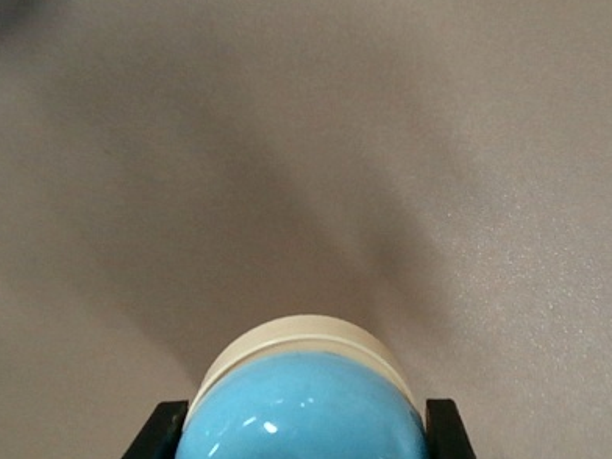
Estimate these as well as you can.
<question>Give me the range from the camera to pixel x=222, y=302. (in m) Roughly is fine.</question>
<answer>Approx. 0.20 metres.</answer>
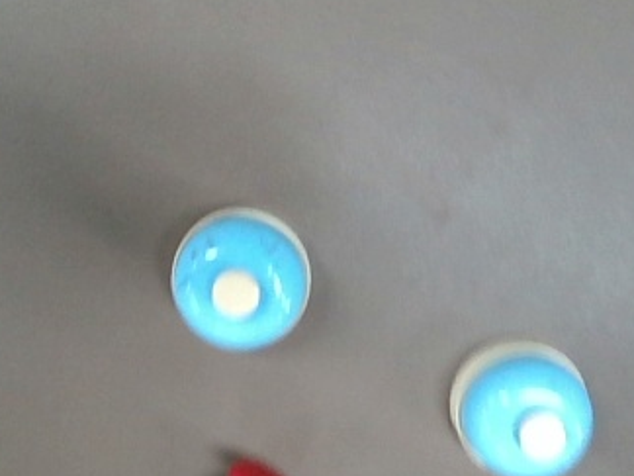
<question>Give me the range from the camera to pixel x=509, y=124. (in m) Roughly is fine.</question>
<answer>Approx. 0.35 metres.</answer>
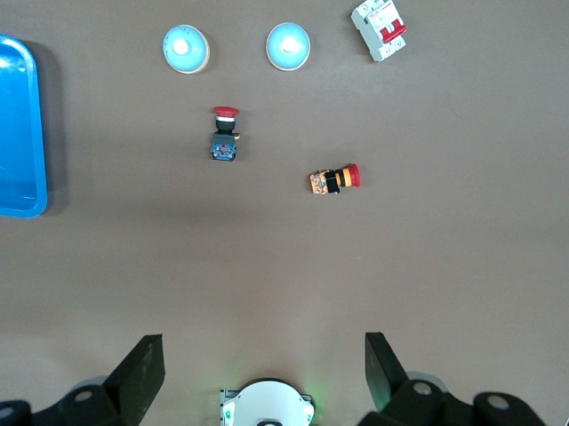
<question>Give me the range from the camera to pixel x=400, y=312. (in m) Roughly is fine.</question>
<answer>Approx. 0.66 metres.</answer>
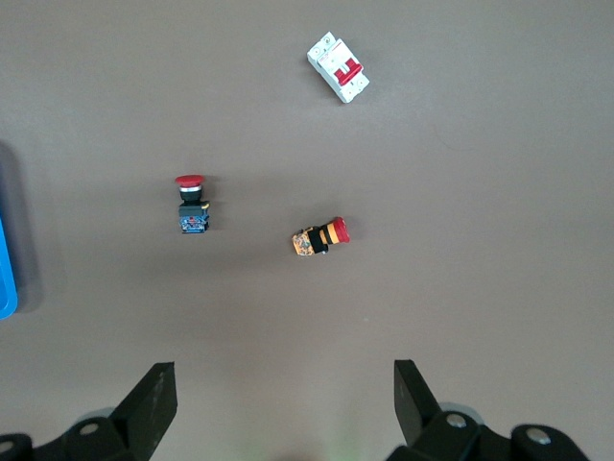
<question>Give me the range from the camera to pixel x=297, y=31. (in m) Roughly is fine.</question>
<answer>Approx. 0.48 metres.</answer>
